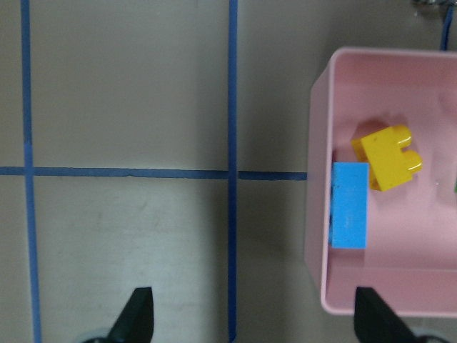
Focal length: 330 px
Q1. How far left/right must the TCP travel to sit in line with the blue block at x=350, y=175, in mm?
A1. right by 118

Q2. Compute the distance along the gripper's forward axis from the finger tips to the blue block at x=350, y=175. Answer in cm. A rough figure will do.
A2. 21

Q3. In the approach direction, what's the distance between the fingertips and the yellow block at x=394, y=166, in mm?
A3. 216

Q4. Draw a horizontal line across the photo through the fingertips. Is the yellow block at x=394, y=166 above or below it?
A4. above

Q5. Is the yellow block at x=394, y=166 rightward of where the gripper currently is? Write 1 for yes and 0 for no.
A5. 1

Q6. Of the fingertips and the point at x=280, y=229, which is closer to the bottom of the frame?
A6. the fingertips

